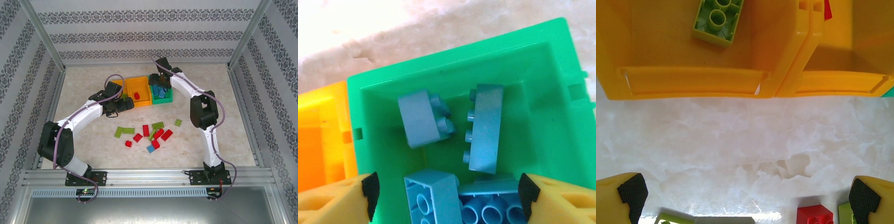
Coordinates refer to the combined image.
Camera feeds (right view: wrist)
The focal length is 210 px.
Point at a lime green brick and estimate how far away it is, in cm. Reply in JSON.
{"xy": [719, 8], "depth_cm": 16.3}
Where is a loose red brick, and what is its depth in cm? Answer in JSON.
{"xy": [815, 218], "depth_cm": 21.0}
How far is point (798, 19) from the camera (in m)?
0.124
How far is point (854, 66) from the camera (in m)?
0.228
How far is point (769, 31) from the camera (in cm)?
15.6
